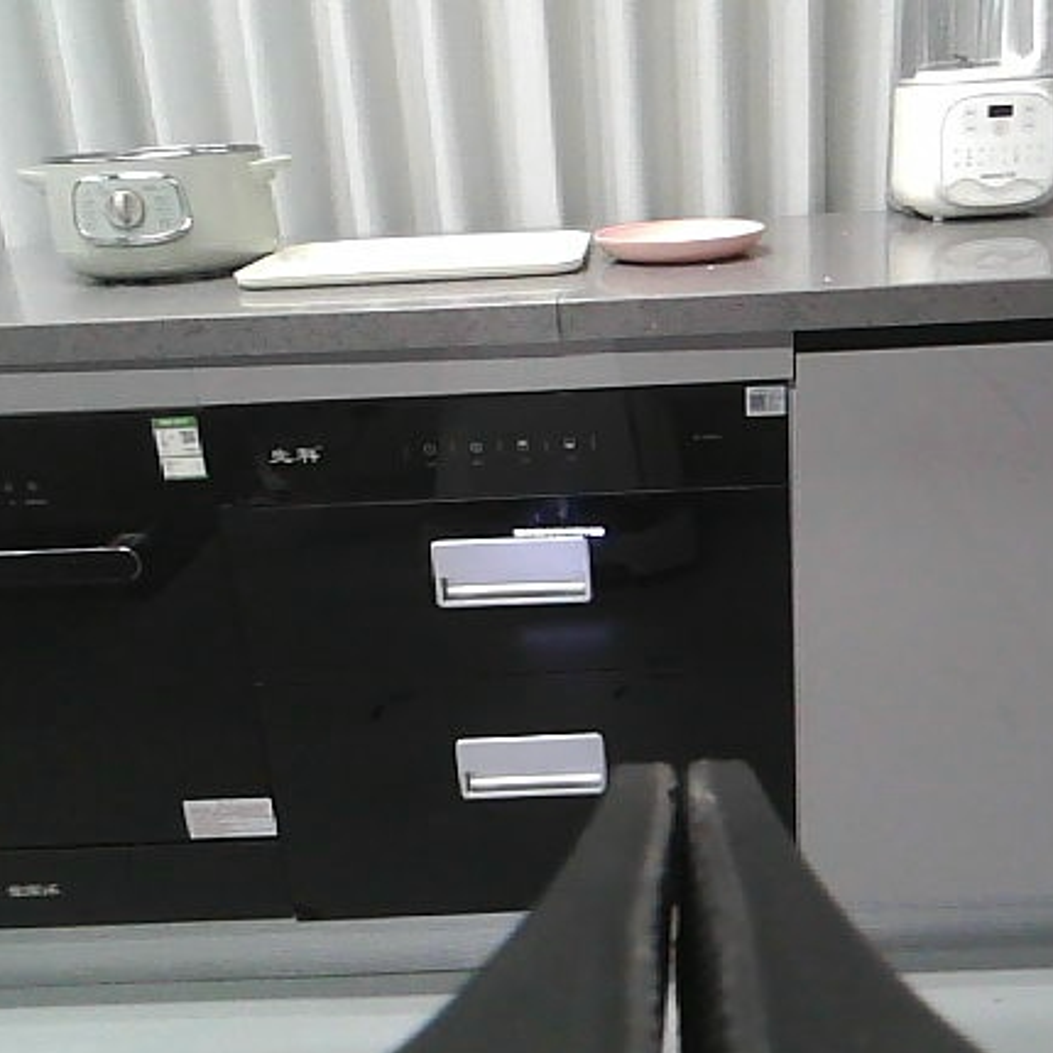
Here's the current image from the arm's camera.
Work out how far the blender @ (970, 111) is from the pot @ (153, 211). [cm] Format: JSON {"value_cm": 94.3}
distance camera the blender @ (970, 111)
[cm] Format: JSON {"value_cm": 148.1}
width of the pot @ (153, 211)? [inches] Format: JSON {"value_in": 5.4}
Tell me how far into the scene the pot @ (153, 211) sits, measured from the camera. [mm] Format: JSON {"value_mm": 1308}
